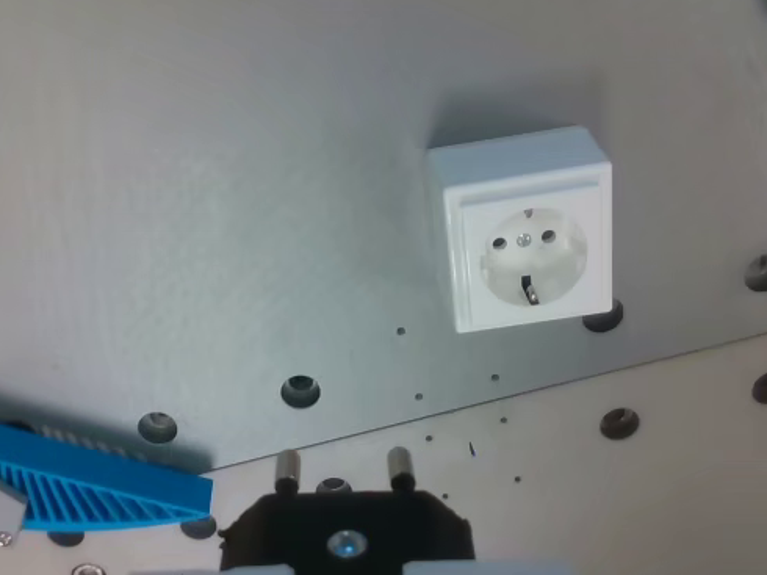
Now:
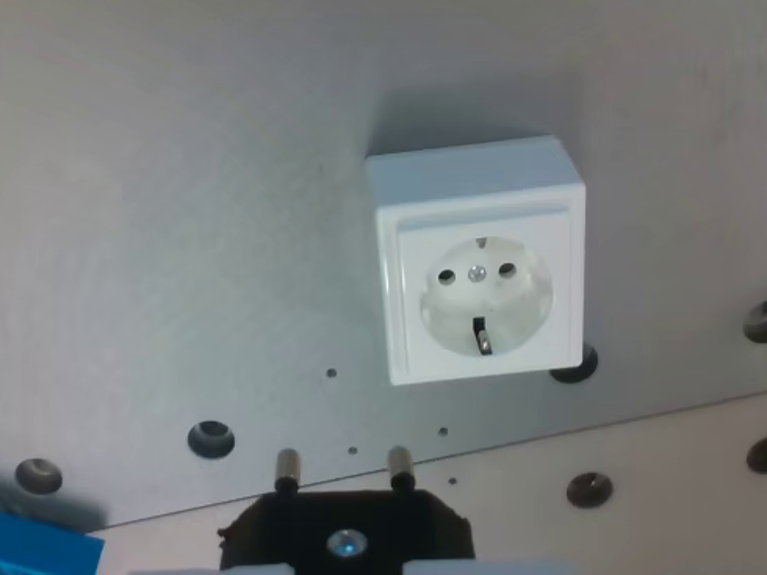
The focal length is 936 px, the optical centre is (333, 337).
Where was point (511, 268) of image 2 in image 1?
[551, 234]
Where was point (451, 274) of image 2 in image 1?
[503, 241]
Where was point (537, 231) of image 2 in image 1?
[573, 202]
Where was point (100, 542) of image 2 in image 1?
[210, 482]
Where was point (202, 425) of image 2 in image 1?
[292, 380]
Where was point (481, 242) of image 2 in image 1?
[528, 212]
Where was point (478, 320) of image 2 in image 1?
[525, 278]
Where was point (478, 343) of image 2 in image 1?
[527, 296]
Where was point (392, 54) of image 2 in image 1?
[447, 64]
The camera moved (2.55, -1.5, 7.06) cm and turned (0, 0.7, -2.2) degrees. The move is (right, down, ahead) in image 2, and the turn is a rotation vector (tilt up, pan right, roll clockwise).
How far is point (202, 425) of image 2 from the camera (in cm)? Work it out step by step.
In image 1: (292, 380)
Lens distortion: small
With the camera's turn undone = (292, 380) rotated by (0, -0.7, 2.2) degrees = (279, 378)
Disparity in x = 279 − 202 = 77 px
Pixels from centre = 279 − 333 = -54 px
Depth = (focal length × move right − pixels from centre × move ahead) / disparity = (936 × 2.55 − (-54) × 7.06) / 77 = (2386.8 − (-381.24)) / 77 = 2768.04 / 77 = 35.9 cm
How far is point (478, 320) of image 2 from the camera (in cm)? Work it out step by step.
In image 1: (525, 278)
Lens distortion: small
With the camera's turn undone = (525, 278) rotated by (0, -0.7, 2.2) degrees = (515, 285)
Disparity in x = 515 − 478 = 37 px
Pixels from centre = 515 − 333 = 182 px
Depth = (focal length × move right − pixels from centre × move ahead) / disparity = (936 × 2.55 − 182 × 7.06) / 37 = (2386.8 − 1284.92) / 37 = 1101.88 / 37 = 29.8 cm
